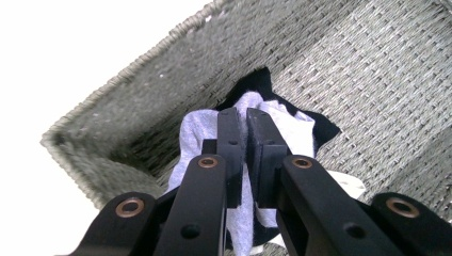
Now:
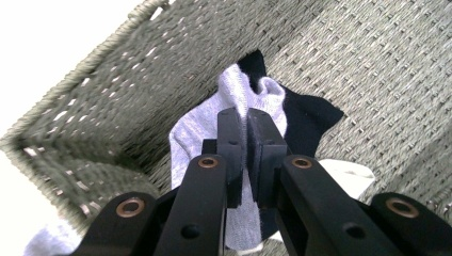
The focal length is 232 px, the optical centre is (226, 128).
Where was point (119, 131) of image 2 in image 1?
[133, 134]
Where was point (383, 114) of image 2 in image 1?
[373, 132]
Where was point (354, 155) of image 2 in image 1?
[347, 167]
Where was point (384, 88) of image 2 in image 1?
[374, 108]
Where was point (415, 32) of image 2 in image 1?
[401, 61]
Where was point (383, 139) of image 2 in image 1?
[372, 154]
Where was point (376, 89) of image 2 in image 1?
[368, 108]
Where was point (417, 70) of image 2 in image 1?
[402, 95]
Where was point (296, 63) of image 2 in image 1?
[299, 81]
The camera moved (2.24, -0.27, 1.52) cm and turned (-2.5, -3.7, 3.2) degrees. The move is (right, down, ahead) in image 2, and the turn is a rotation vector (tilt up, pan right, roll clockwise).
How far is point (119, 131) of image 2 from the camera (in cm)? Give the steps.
In image 1: (133, 134)
Lens distortion: small
Corrected for the turn = (133, 134) rotated by (2.5, 3.7, -3.2) degrees = (150, 129)
Shift in x = 150 − 119 = 31 px
Pixels from centre = 150 − 226 = -76 px
Depth = (focal length × move right − pixels from centre × move ahead) / shift = (232 × 2.24 − (-76) × 1.52) / 31 = (519.68 − (-115.52)) / 31 = 635.2 / 31 = 20.5 cm
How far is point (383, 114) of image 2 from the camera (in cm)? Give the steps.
In image 1: (373, 132)
Lens distortion: small
Corrected for the turn = (373, 132) rotated by (2.5, 3.7, -3.2) degrees = (395, 113)
Shift in x = 395 − 383 = 12 px
Pixels from centre = 395 − 226 = 169 px
Depth = (focal length × move right − pixels from centre × move ahead) / shift = (232 × 2.24 − 169 × 1.52) / 12 = (519.68 − 256.88) / 12 = 262.8 / 12 = 21.9 cm
